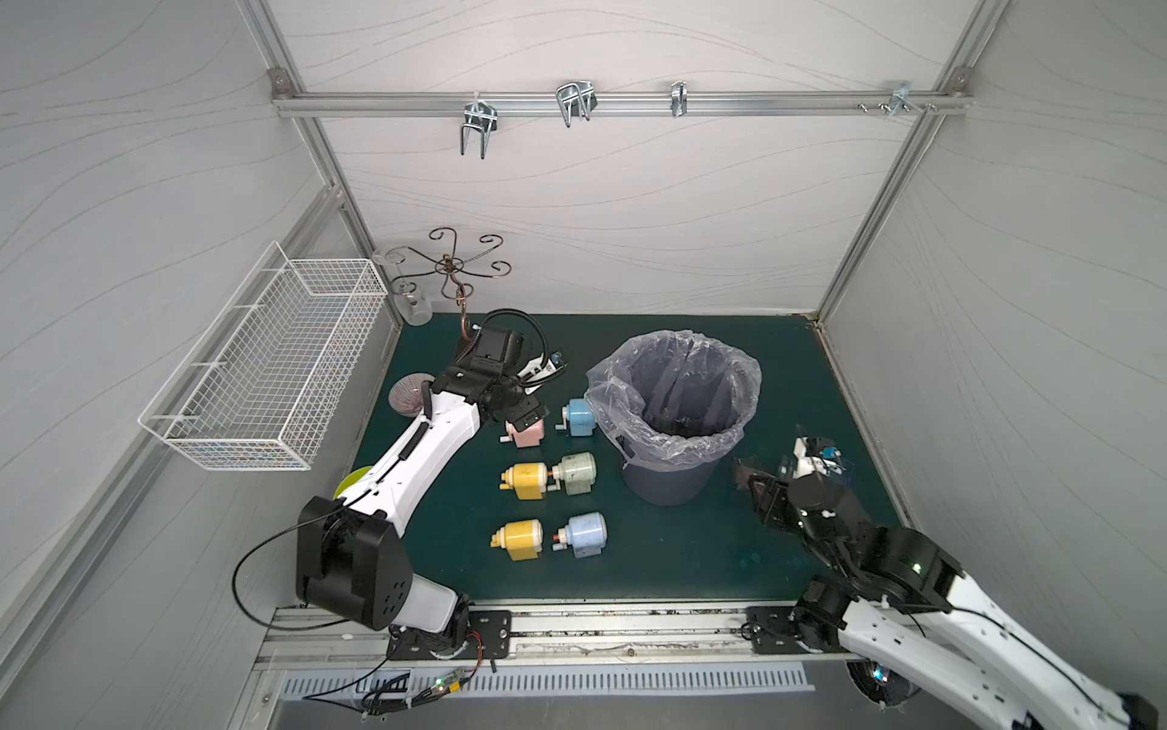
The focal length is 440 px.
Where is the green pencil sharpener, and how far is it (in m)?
(578, 471), 0.859 m
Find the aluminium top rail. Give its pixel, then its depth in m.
(481, 104), 0.787 m
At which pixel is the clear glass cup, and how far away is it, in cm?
(409, 302), 99.2 cm
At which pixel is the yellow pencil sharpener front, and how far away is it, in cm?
(523, 539), 77.4 cm
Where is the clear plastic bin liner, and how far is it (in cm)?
(664, 398), 87.6 cm
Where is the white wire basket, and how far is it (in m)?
(263, 389), 0.696 m
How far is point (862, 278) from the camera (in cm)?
112.3
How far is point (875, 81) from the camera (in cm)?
82.5
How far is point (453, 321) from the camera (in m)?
0.997
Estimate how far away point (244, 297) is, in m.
0.712
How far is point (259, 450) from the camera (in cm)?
56.4
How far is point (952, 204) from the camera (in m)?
0.835
